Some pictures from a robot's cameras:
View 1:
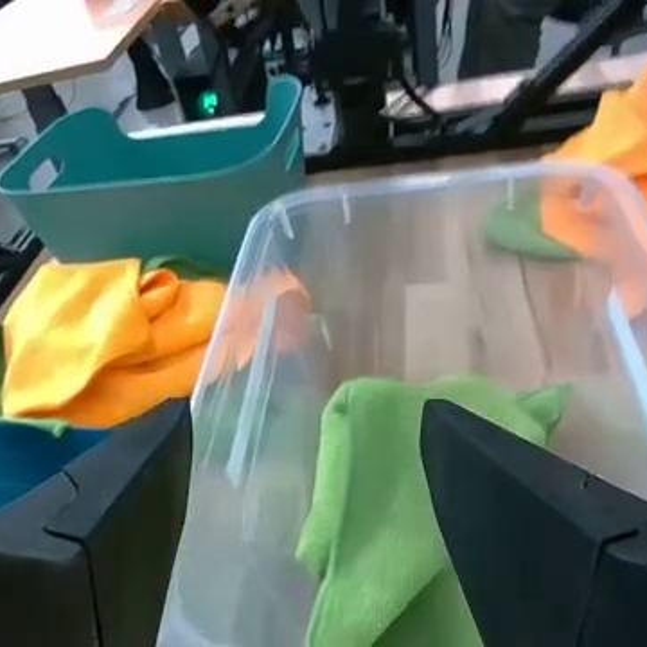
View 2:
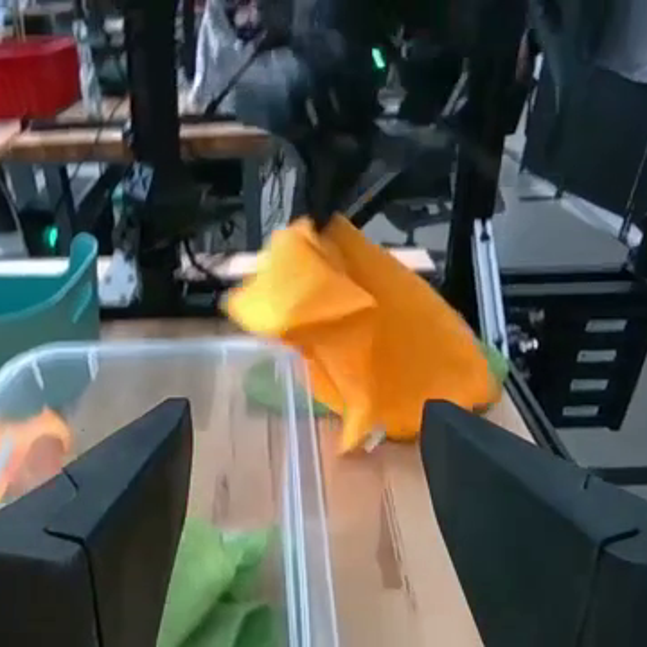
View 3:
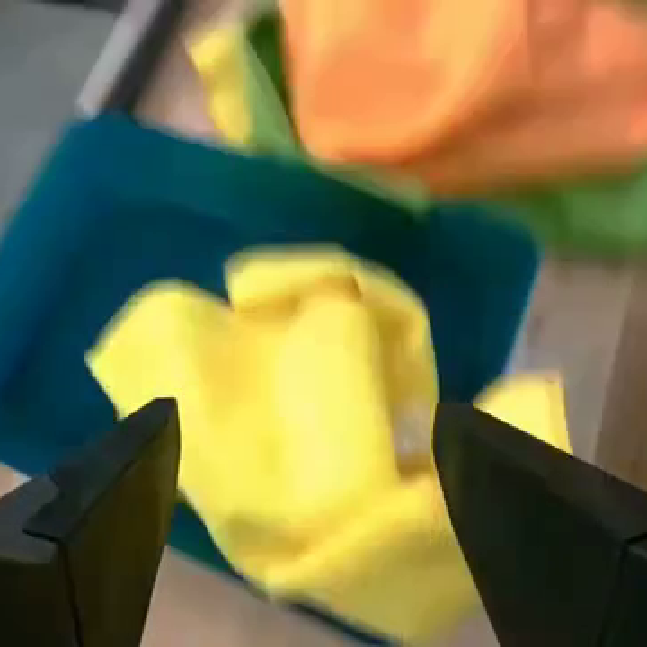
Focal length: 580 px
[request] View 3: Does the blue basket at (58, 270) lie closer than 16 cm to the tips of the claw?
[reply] no
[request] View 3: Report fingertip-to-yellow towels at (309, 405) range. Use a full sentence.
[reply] From the end effector fingertips to the yellow towels at (309, 405) it is 11.8 cm.
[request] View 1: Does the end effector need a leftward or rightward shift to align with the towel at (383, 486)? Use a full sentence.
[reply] To bring the tool in line with the towel at (383, 486), nudge it right.
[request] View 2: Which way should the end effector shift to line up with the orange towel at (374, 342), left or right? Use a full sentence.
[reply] With the gripper as reference, the orange towel at (374, 342) sits to the right.
